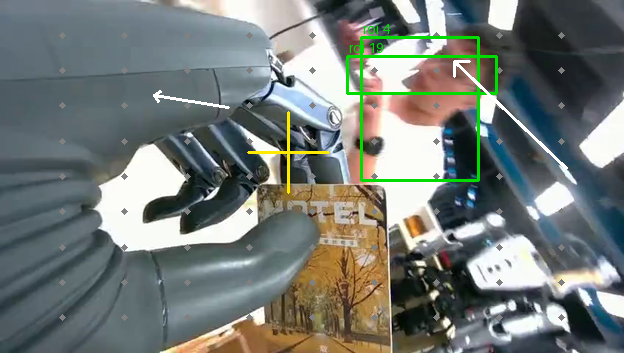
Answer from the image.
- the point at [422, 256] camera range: 2.17m.
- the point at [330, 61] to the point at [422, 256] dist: 1.95m.
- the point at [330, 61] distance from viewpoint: 0.52m.
